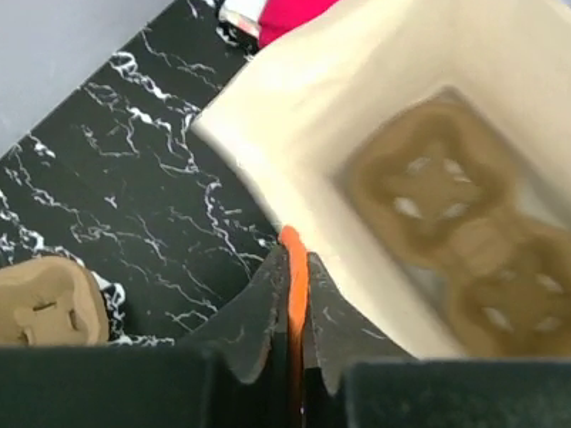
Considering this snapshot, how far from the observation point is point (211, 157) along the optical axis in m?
0.594

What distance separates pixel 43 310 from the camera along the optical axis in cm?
51.6

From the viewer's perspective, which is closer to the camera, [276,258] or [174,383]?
[174,383]

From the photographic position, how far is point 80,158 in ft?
1.972

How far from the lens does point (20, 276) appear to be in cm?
48.6

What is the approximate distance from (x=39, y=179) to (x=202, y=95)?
0.642 ft

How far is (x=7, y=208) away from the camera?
0.584 m

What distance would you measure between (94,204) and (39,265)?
0.110 meters

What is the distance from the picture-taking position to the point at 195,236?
56.5 centimetres

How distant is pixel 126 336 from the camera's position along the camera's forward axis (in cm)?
53.4

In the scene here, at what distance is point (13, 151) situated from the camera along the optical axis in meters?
0.607

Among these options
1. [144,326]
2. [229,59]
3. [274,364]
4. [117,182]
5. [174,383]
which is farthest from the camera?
[229,59]

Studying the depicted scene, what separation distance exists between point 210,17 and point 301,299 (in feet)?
2.014

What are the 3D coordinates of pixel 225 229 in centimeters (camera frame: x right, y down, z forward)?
(-6.0, 1.6, 56.6)

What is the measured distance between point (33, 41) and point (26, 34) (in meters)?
0.013

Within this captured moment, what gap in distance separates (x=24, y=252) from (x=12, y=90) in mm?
164

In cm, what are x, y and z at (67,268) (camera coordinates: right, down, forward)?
(-18.8, 4.7, 48.8)

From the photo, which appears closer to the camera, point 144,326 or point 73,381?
point 73,381

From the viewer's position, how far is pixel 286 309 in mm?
100

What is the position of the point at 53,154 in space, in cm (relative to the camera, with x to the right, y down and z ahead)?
(-25.0, -6.5, 60.4)

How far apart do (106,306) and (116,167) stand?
0.486 feet

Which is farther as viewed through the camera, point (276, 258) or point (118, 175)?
point (118, 175)

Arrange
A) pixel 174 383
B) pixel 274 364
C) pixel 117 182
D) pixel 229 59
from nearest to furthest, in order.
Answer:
pixel 174 383, pixel 274 364, pixel 117 182, pixel 229 59
